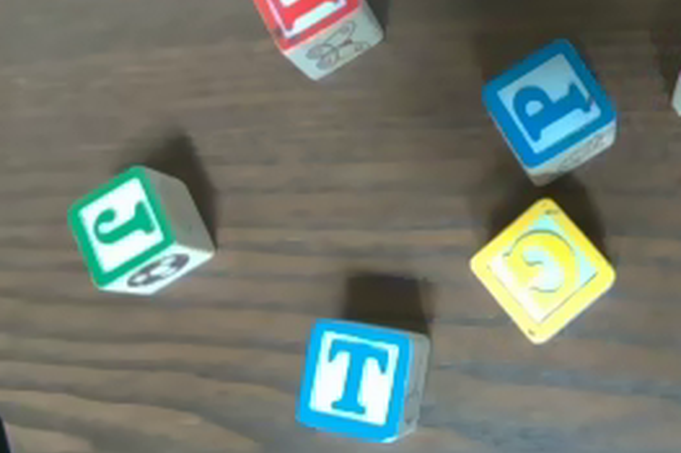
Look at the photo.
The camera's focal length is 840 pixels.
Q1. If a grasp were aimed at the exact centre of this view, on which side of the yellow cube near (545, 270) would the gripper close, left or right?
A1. Left

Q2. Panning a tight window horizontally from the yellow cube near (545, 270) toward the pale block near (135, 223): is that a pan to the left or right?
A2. Left

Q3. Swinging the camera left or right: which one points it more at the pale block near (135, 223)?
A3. Left

